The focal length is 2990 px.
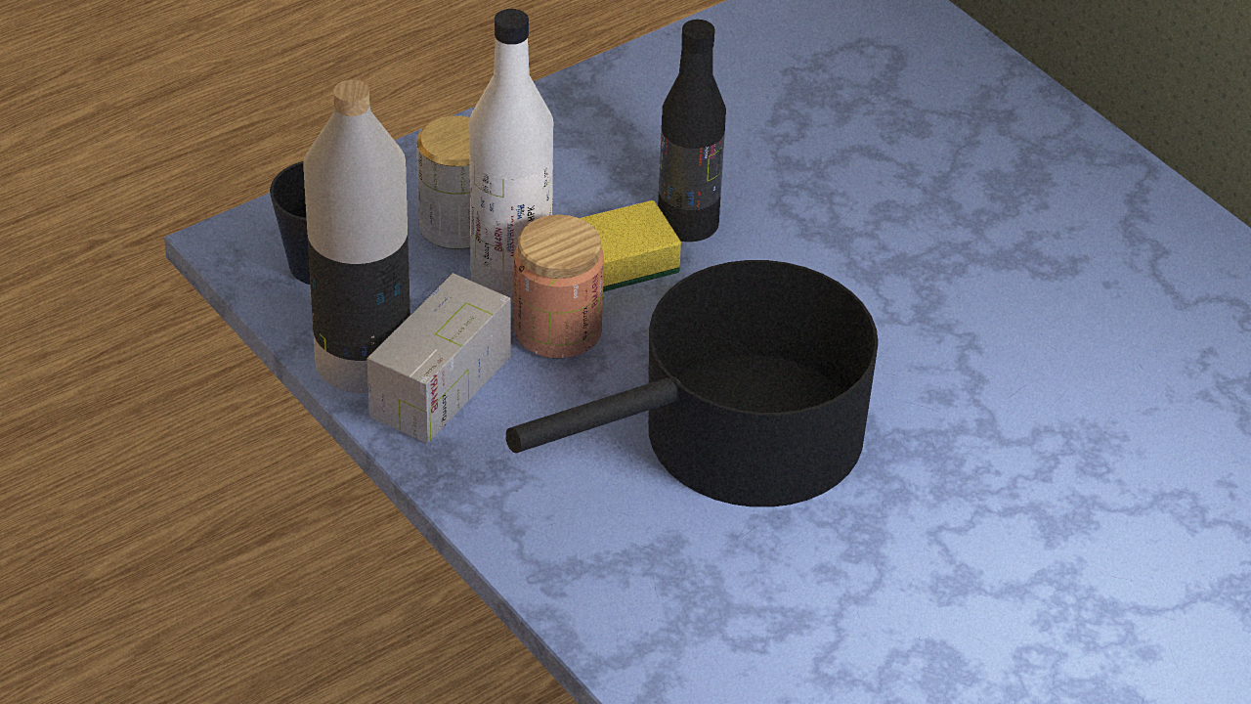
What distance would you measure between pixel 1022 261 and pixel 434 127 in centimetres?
57.6

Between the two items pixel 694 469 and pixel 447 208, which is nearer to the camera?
pixel 694 469

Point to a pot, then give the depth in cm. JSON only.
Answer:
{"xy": [751, 365], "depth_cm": 274.2}

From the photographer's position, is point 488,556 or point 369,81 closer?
point 488,556

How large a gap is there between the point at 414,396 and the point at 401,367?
2.9 centimetres

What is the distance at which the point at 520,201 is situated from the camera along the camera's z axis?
2.719 m

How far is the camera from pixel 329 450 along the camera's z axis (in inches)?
152.44

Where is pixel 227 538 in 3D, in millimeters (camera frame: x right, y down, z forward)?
(-499, 233, 3753)

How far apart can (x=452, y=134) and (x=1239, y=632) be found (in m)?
0.859

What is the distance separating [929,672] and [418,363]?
525 millimetres

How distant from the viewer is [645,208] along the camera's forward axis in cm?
284.7

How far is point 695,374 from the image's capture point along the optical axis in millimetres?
2730

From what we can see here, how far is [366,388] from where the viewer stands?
2.704 m

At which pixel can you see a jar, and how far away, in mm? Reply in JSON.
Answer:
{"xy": [558, 286], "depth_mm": 2680}

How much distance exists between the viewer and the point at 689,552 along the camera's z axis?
8.440 feet

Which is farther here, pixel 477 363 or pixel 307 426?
pixel 307 426

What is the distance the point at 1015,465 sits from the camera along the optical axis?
8.731 ft

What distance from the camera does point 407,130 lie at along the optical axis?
4359mm

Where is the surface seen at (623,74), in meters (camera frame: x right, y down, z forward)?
(-0.002, -0.283, 3.062)
